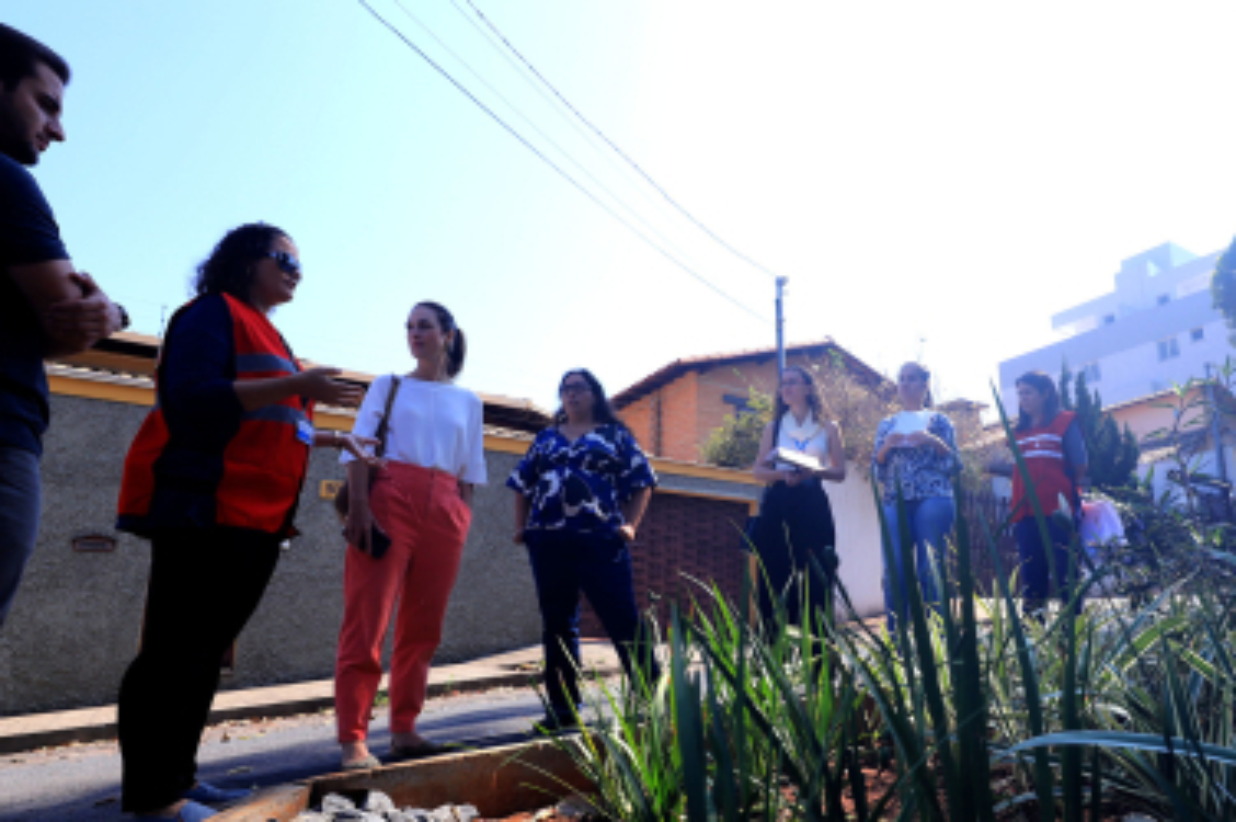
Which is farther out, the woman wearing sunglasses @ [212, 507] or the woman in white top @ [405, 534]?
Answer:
woman in white top
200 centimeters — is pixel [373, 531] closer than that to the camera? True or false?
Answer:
false
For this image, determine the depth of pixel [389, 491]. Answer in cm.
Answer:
375.7
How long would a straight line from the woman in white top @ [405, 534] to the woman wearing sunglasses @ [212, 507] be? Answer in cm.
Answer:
89.9
